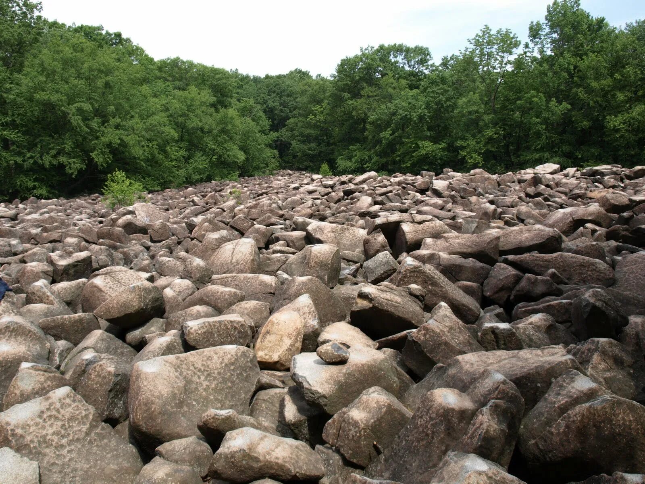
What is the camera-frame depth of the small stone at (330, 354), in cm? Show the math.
Edges: (316, 352), (349, 352)
Actual size across the view ≈ 19.1 cm
Size in the image = 349 - 316 = 33 px
Focal length ≈ 490 px
Depth = focal length * actual size / size in the image = 490 * 19.1 / 33 = 283.6 cm
